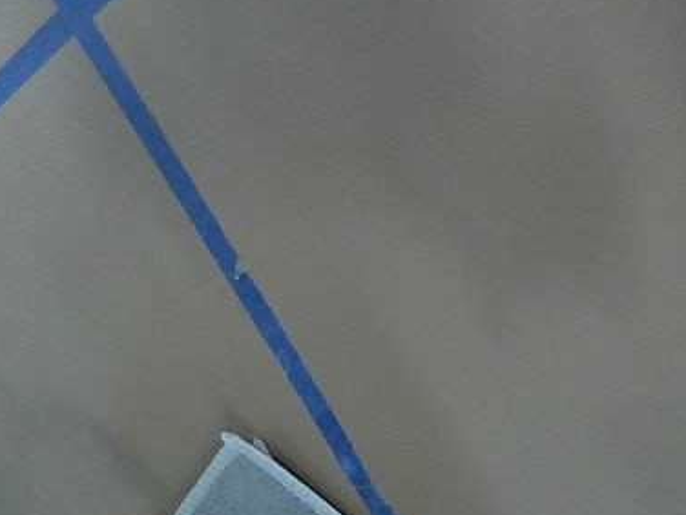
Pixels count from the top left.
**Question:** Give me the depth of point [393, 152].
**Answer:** 256 millimeters

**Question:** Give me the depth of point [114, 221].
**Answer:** 313 millimeters

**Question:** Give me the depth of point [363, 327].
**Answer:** 282 millimeters

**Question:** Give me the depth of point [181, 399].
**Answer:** 331 millimeters

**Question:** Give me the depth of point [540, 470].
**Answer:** 273 millimeters

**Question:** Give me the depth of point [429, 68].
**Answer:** 243 millimeters

